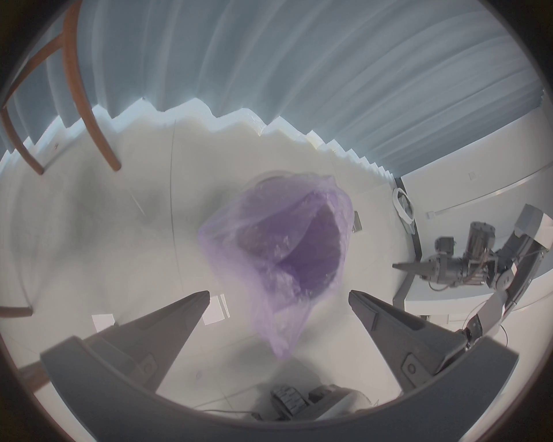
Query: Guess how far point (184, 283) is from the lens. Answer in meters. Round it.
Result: I'd estimate 0.33 m.
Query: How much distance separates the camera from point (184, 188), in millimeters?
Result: Depth: 386 mm.
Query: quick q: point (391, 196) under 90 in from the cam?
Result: yes
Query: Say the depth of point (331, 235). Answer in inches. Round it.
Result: It's 11 in away.
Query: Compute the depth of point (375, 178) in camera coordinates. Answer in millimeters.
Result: Roughly 1131 mm from the viewpoint.
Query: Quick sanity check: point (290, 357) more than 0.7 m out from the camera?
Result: no
